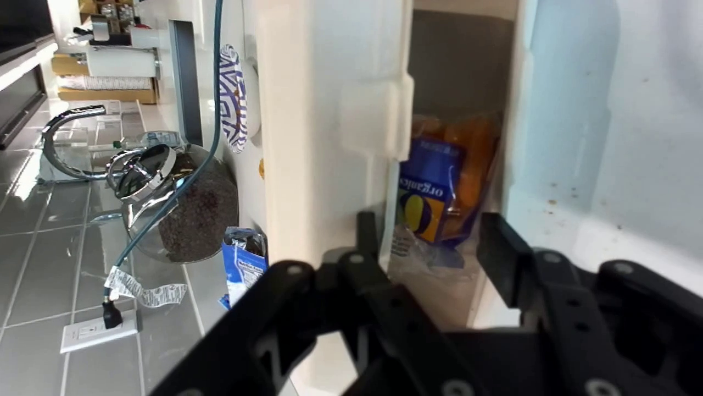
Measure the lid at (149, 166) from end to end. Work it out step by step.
True span ≈ 13.0 cm
Edge pixels: (118, 198), (169, 147)
Span in pixels = √((169 − 118)² + (198 − 147)²) = 72 px
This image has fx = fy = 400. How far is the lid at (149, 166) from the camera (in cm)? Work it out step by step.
Distance = focal length × true span ÷ span in pixels = 400 × 13.0 ÷ 72 = 72.2 cm
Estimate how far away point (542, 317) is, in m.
0.100
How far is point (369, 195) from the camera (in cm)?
16.4
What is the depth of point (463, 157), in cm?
20.3
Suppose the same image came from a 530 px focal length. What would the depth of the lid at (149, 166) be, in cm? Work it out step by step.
Distance = focal length × true span ÷ span in pixels = 530 × 13.0 ÷ 72 = 95.7 cm
